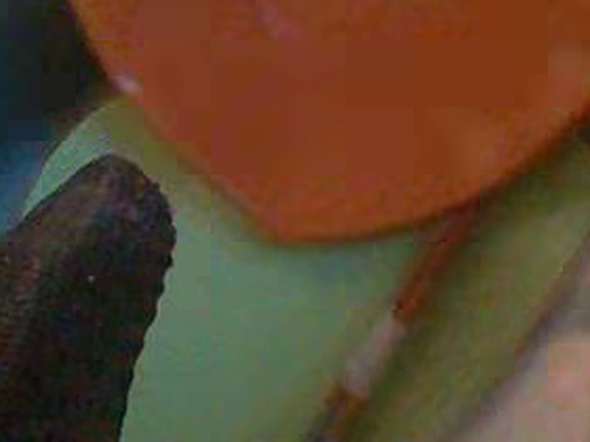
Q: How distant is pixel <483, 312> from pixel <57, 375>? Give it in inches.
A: 9.5
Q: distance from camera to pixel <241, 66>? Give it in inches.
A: 11.8
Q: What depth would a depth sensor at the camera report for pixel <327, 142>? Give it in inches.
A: 12.0
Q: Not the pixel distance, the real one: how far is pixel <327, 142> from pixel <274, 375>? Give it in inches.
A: 3.3
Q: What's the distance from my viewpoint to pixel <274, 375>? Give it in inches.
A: 12.0
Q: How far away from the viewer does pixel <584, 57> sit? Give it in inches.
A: 10.5
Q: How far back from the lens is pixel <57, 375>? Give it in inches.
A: 3.0
